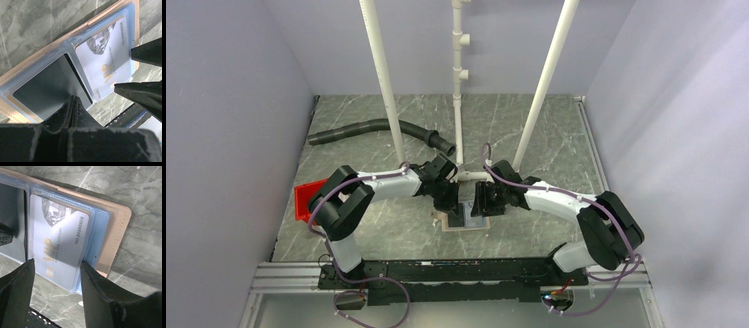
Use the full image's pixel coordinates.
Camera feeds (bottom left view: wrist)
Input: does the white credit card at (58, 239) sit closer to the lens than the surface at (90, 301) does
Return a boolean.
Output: False
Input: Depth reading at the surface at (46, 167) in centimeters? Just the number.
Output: 13.0
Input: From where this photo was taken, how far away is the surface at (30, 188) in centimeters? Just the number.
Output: 13.3
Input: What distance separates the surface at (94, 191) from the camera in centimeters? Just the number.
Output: 12.5
